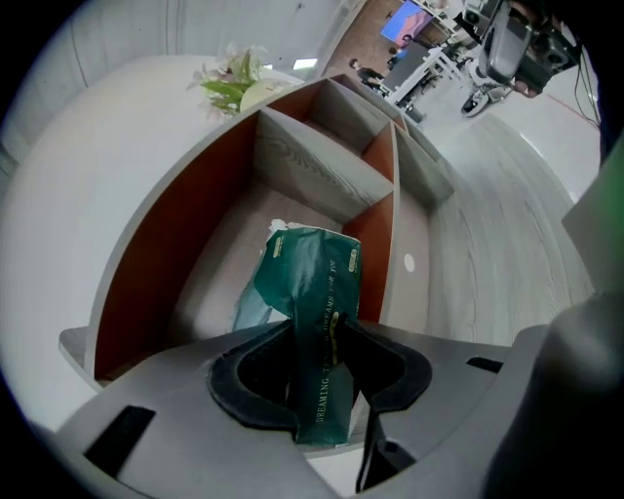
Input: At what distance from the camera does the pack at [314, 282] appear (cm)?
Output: 9.8 centimeters
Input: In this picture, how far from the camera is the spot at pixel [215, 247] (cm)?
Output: 19.6 centimeters
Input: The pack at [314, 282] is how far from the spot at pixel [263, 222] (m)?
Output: 0.173 meters
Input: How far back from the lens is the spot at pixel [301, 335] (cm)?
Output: 8.7 centimeters
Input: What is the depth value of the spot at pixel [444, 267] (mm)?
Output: 369 millimeters
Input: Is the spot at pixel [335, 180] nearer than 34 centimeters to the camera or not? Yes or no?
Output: Yes
